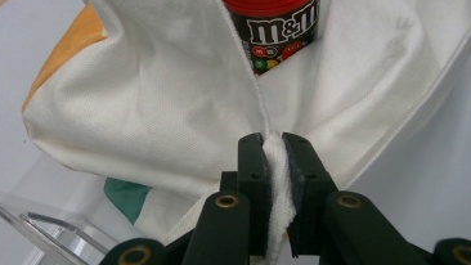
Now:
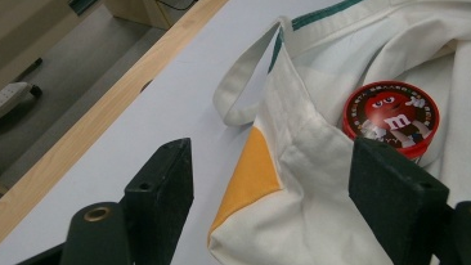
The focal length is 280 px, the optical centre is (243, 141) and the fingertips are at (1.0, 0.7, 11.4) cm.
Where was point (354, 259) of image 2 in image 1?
[210, 129]
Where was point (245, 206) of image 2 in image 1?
[58, 68]
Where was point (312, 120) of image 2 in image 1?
out of view
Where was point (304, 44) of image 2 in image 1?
out of view
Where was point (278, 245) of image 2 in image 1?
[100, 112]
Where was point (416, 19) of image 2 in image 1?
out of view
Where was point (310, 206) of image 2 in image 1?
[151, 62]
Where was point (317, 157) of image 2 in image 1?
out of view
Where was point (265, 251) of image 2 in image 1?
[81, 122]
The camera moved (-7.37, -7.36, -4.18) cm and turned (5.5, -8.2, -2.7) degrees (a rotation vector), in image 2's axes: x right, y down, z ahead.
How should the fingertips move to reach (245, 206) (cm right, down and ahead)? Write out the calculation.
Same point in image 1: (58, 68)
Lens distortion: small
Without the rotation = (58, 68) rotated by (-5.5, 8.2, 2.7) degrees = (116, 94)
Disparity in x = 116 − 245 = -129 px
Pixels from centre = 116 − 243 = -127 px
Depth = (focal length × move right − pixels from centre × move ahead) / disparity = (280 × (-7.37) − (-127) × (-4.18)) / (-129) = (-2063.6 − 530.86) / (-129) = -2594.46 / (-129) = 20.1 cm
Right of the camera = (x − centre x) × depth / focal length = (245 − 243) × 20.1 / 280 = 0.1 cm
Down from the camera = (y − centre y) × depth / focal length = (206 − 141) × 20.1 / 280 = 4.7 cm
From the fingertips = (right, down, depth) − fingertips = (0.1, 4.7, 20.1) − (1.0, 0.7, 11.4) = (-0.9, 4.0, 8.7) cm
Would closing now pinch that exact spot? no
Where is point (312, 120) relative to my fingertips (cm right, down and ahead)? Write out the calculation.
Same point in image 1: out of view, so can't triangulate
Estimated depth ≈ 15.0 cm
Right of the camera = (x − centre x) × depth / focal length = (312 − 243) × 15.0 / 280 = 3.7 cm
Down from the camera = (y − centre y) × depth / focal length = (120 − 141) × 15.0 / 280 = -1.1 cm
From the fingertips = (right, down, depth) − fingertips = (3.7, -1.1, 15.0) − (1.0, 0.7, 11.4) = (2.7, -1.8, 3.6) cm
Would closing now pinch that exact spot? no
